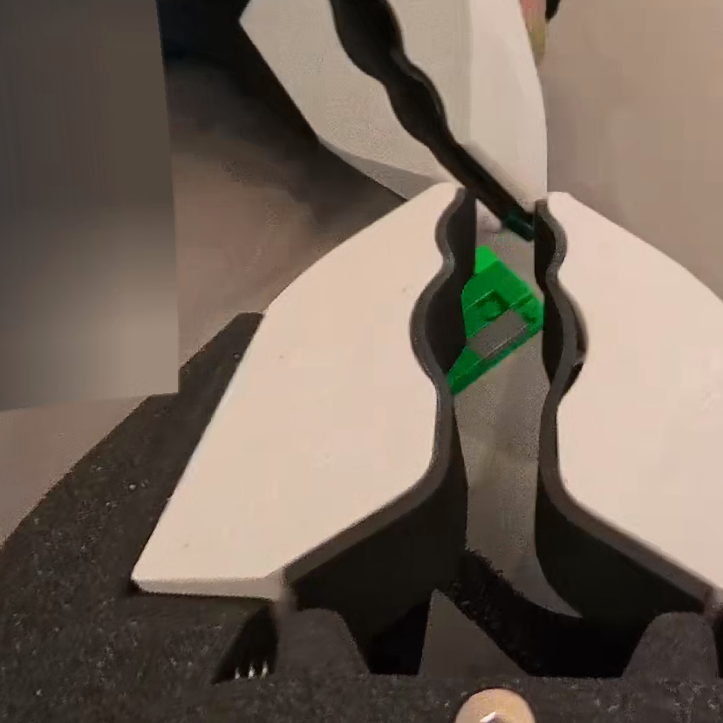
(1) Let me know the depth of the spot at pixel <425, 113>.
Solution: 0.160 meters.
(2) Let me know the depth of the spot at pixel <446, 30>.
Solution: 0.140 meters.
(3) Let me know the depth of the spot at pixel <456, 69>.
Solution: 0.140 meters.
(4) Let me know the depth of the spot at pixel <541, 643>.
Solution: 0.155 meters.
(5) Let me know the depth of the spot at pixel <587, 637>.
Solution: 0.151 meters.
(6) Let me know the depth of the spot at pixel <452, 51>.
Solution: 0.140 meters.
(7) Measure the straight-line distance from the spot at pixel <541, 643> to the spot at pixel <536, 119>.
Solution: 0.112 meters.
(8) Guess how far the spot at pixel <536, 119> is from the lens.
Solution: 0.142 meters.
